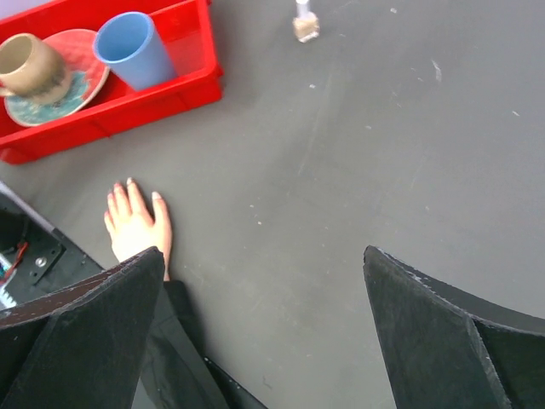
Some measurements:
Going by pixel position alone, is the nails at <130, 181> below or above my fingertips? Above.
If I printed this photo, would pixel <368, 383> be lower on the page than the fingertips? Yes.
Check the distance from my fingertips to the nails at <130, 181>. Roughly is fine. Approximately 43 centimeters.
